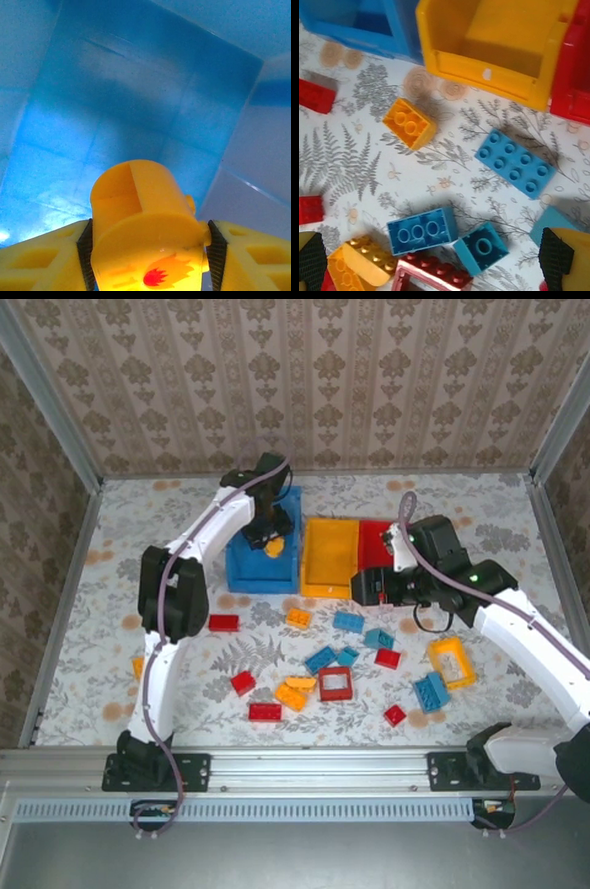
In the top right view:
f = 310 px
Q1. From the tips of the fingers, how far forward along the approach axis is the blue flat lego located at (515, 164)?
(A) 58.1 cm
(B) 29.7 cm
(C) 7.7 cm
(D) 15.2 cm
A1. (D)

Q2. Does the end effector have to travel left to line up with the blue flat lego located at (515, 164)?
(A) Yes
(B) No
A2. (B)

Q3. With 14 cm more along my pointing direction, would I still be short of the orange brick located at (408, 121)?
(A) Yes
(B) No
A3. (A)

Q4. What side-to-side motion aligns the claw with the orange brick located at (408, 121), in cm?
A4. 1.9 cm to the left

